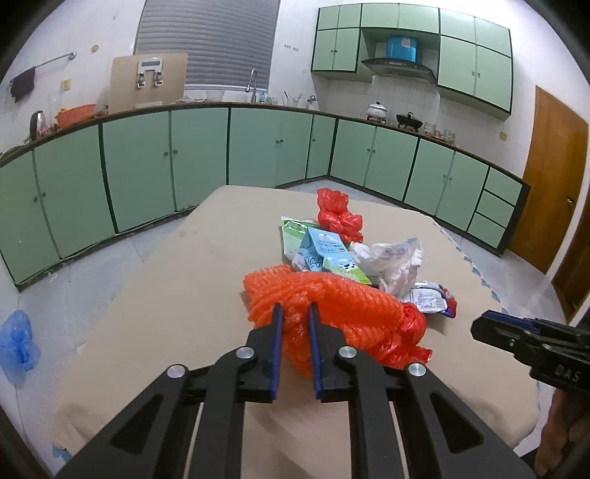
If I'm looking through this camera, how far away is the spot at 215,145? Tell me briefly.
1324 mm from the camera.
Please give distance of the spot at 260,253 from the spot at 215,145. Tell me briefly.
Close to 1324 mm.
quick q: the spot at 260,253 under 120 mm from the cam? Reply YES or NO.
NO
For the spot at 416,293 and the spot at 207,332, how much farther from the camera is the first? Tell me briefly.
52 mm farther.
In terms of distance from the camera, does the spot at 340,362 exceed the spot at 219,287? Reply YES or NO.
NO
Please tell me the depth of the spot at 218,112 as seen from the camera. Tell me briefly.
1205 mm.
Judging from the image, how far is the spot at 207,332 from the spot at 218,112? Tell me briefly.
Best guess: 1459 mm.
